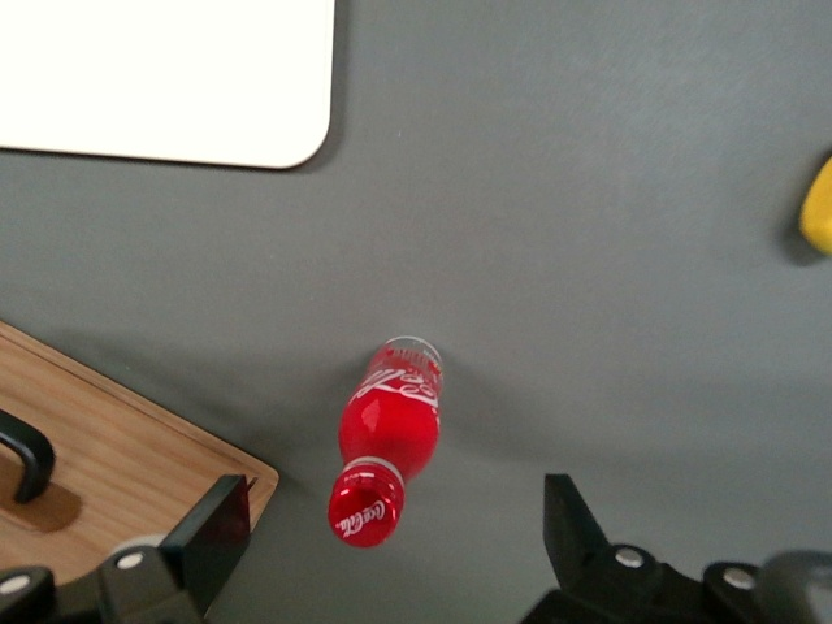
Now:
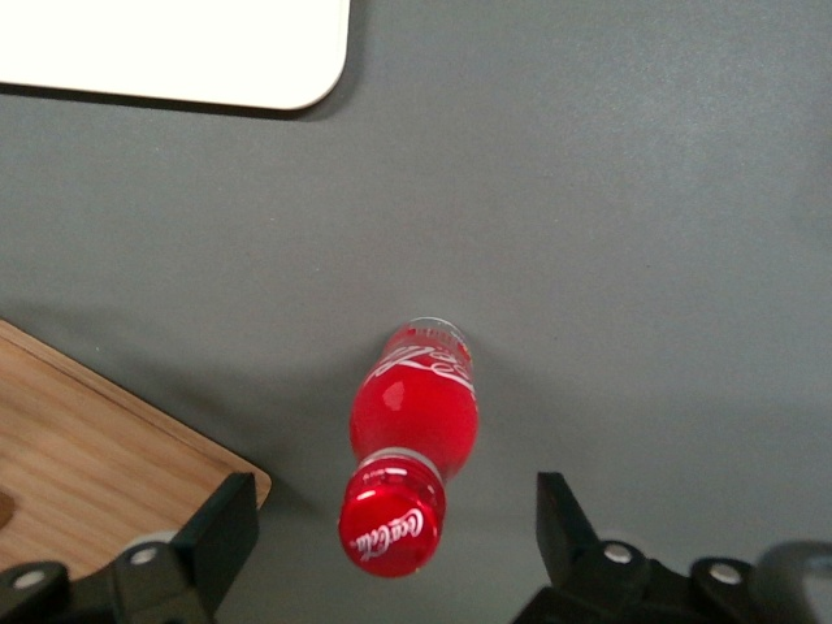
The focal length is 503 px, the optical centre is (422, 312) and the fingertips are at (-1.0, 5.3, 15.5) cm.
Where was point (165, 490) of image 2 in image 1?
[191, 486]
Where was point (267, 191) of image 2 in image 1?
[266, 233]
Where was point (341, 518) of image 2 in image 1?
[329, 507]
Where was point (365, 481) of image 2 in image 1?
[346, 482]
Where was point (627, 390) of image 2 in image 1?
[578, 391]
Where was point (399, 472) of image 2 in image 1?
[369, 475]
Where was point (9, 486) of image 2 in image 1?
[75, 487]
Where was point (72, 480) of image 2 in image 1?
[119, 480]
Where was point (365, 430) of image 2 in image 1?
[349, 441]
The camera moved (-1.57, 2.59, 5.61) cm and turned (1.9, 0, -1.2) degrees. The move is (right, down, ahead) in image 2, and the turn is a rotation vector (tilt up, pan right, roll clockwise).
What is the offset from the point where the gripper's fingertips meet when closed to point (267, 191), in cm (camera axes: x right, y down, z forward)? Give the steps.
Same point in image 1: (266, 233)
Lens distortion: small
Without the rotation = (266, 233) rotated by (-1.9, 0, 1.2) degrees = (268, 247)
Disparity in y = 247 - 191 = 56 px
Pixels from centre = 247 - 312 = -65 px
Depth = (focal length × move down - pixels from centre × move ahead) / disparity = (503 × 2.59 - (-65) × 5.61) / 56 = (1302.77 - (-364.65)) / 56 = 1667.42 / 56 = 29.8 cm
Right of the camera = (x - centre x) × depth / focal length = (267 - 422) × 29.8 / 503 = -9.2 cm
Down from the camera = (y - centre y) × depth / focal length = (191 - 312) × 29.8 / 503 = -7.2 cm
From the fingertips = (right, down, depth) - fingertips = (-9.2, -7.2, 29.8) - (-1.0, 5.3, 15.5) = (-8.2, -12.5, 14.3) cm
Between the fingers? no
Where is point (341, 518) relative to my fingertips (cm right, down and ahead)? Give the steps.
Same point in image 1: (329, 507)
Lens distortion: small
Without the rotation = (329, 507) rotated by (-1.9, 0, 1.2) degrees = (323, 524)
Disparity in x = 323 - 341 = -18 px
Pixels from centre = 323 - 422 = -99 px
Depth = (focal length × move right - pixels from centre × move ahead) / disparity = (503 × (-1.57) - (-99) × 5.61) / (-18) = (-789.71 - (-555.39)) / (-18) = -234.32 / (-18) = 13.0 cm
Right of the camera = (x - centre x) × depth / focal length = (341 - 422) × 13.0 / 503 = -2.1 cm
Down from the camera = (y - centre y) × depth / focal length = (518 - 312) × 13.0 / 503 = 5.3 cm
From the fingertips = (right, down, depth) - fingertips = (-2.1, 5.3, 13.0) - (-1.0, 5.3, 15.5) = (-1.1, 0.0, -2.5) cm
Between the fingers? yes
